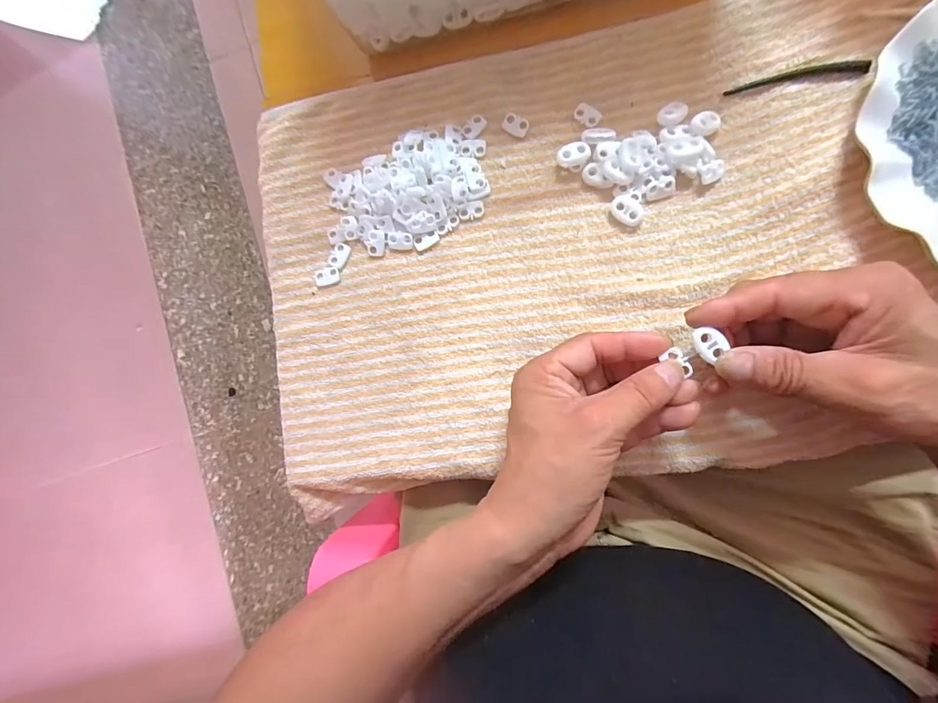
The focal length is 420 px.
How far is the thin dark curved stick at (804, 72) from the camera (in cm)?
27.3
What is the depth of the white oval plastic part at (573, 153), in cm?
28.6
